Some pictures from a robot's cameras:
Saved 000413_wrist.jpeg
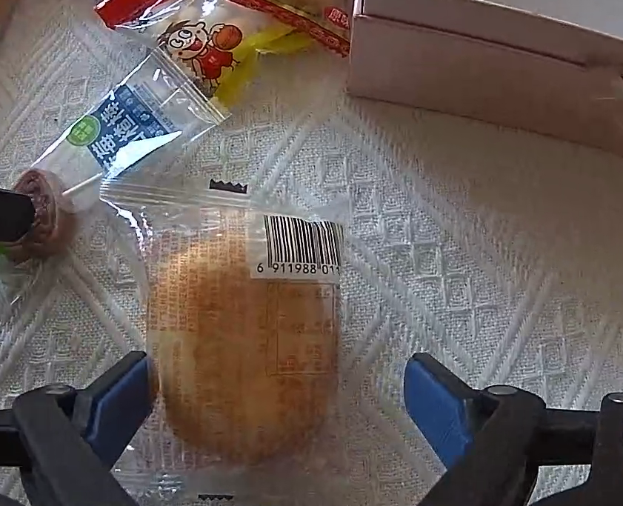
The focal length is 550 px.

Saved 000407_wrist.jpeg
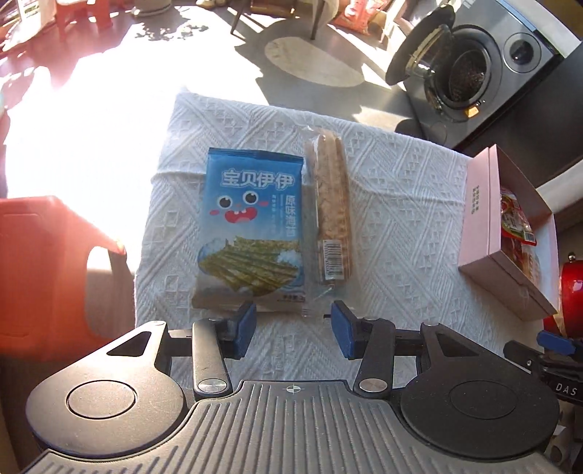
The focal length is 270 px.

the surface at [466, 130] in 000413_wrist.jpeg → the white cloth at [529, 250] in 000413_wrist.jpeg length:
5.5 centimeters
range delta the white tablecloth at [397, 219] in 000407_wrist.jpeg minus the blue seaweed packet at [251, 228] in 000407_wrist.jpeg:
6.4 centimeters
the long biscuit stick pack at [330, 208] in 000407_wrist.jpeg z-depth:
22.3 centimeters
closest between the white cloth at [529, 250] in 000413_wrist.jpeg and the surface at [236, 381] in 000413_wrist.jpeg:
the surface at [236, 381] in 000413_wrist.jpeg
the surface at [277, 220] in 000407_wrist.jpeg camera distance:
22.1 centimeters
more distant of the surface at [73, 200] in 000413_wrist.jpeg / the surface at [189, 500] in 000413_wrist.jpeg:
the surface at [73, 200] in 000413_wrist.jpeg
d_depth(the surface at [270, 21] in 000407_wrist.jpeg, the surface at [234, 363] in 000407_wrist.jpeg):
103.1 centimeters
